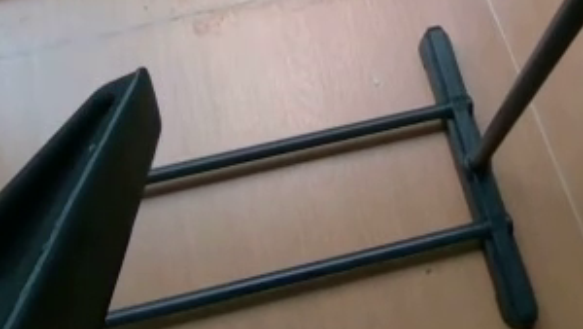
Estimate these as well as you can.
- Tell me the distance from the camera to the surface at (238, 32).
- 0.895m
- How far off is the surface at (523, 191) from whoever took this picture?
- 0.790m
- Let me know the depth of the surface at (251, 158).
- 0.817m
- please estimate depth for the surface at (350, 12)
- 0.894m
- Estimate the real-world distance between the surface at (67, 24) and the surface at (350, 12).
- 0.404m
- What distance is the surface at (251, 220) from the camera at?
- 0.810m
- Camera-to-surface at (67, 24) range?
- 0.921m
